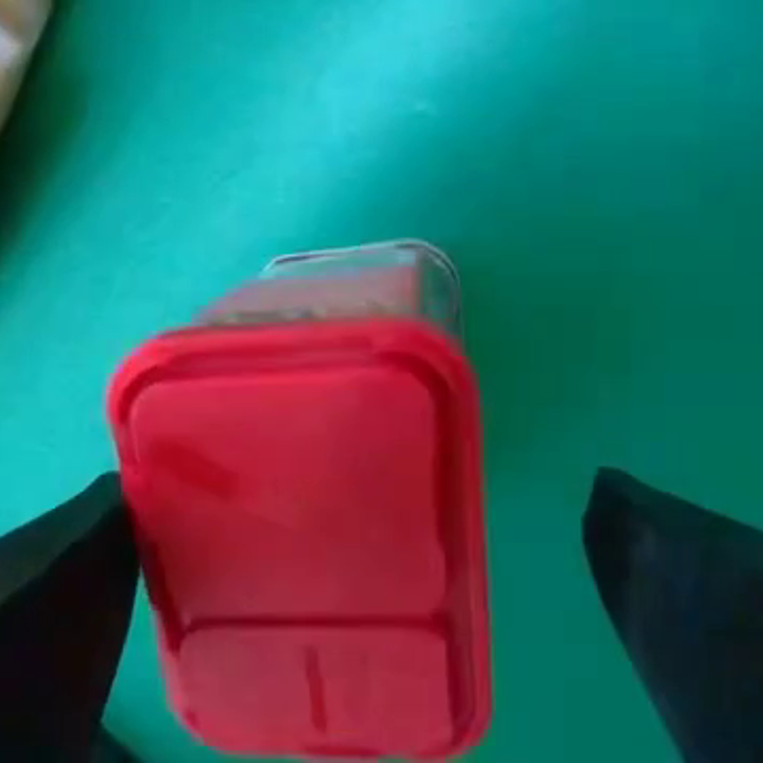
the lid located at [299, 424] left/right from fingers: Left 10 mm
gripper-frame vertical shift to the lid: Up 25 mm
